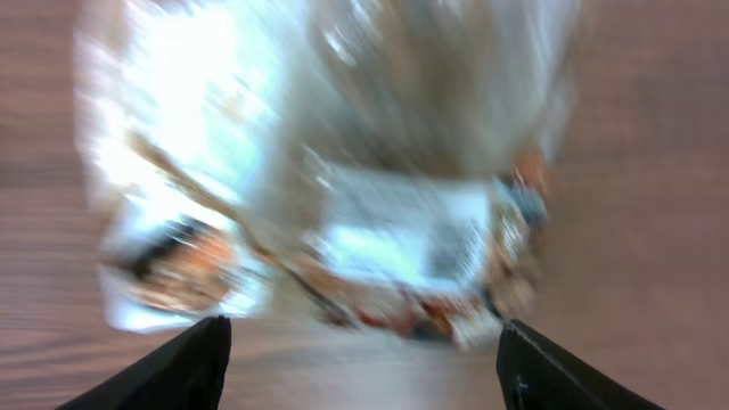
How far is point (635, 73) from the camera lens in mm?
124

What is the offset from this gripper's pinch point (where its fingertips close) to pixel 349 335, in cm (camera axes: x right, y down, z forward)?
(-0.6, 2.8, 8.2)

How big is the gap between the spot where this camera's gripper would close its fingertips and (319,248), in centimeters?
7.1

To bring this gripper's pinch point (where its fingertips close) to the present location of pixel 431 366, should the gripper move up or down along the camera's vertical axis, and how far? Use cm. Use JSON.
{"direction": "down", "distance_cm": 4.4}

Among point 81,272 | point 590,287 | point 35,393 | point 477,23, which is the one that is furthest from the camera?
point 35,393

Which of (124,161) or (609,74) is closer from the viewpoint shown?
(609,74)

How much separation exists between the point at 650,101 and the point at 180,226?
0.626 ft

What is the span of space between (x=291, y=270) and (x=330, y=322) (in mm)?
33

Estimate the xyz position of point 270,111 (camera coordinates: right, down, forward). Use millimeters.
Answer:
(-35, -36, 142)

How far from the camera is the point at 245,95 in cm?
14.1

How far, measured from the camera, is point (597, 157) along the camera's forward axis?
13.6 centimetres

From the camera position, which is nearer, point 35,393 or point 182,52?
point 182,52

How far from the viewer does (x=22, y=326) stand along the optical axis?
199 mm

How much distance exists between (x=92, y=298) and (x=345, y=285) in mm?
132

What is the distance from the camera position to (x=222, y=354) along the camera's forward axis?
0.306 feet

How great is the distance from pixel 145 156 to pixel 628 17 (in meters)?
0.186

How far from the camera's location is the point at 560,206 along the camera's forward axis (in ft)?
0.473

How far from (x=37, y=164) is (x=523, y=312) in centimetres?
22.4

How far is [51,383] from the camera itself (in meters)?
0.213

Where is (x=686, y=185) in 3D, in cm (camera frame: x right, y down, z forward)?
(12.0, -0.7, 13.5)

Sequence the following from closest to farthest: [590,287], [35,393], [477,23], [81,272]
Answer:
[477,23], [590,287], [81,272], [35,393]

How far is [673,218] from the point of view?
140 mm

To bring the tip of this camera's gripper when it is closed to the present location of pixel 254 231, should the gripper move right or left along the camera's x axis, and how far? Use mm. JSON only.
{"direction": "left", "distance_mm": 46}

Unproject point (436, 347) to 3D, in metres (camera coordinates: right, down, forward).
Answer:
(0.036, 0.068, 0.174)

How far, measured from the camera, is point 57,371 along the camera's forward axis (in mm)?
209

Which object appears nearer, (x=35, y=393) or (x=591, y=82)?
(x=591, y=82)

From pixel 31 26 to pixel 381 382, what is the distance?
0.213 m
